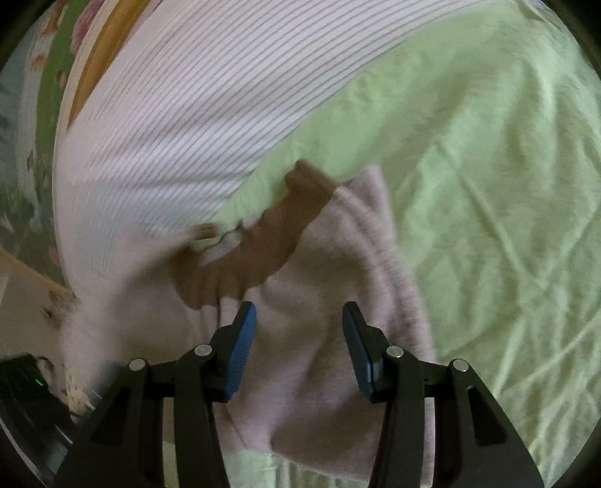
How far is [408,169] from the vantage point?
164 millimetres

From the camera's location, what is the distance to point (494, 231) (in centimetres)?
10.4

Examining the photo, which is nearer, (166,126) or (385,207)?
(385,207)

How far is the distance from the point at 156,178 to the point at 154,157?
35 millimetres

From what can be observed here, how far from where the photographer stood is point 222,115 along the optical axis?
0.24 metres

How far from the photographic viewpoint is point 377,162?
193 mm

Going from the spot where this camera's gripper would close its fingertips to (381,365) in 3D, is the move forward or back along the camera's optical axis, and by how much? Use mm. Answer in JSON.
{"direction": "back", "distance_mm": 56}

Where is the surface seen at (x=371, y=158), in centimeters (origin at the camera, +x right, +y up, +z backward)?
(6.8, 8.5, -20.0)

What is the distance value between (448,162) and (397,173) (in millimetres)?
45

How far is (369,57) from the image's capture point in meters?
0.19

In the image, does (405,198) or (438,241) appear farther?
(405,198)

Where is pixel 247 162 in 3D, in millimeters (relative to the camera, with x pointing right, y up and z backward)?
(-69, 117, -293)

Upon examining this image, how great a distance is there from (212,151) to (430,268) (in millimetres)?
279

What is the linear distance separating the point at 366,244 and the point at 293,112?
0.20m

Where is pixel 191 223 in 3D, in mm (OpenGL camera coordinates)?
(-183, 43, -366)

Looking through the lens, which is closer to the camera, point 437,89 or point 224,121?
point 437,89

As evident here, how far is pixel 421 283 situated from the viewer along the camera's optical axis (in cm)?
13.3

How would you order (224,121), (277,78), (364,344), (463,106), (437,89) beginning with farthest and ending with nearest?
(224,121) > (277,78) > (437,89) > (463,106) > (364,344)

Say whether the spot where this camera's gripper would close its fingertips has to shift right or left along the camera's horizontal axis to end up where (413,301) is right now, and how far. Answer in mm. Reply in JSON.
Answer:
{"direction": "right", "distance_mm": 63}

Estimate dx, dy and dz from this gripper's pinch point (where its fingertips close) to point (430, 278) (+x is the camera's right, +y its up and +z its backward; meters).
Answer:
(0.082, 0.018, 0.000)

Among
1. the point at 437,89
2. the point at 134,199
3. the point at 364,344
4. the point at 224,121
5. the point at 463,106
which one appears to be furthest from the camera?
the point at 134,199

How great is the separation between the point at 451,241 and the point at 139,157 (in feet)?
1.20

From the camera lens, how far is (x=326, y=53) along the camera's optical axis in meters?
0.19

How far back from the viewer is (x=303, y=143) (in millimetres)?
252

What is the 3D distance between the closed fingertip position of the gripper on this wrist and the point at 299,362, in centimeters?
4.7

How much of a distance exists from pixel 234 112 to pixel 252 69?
2.31 inches

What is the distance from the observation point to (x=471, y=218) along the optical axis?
0.388 ft
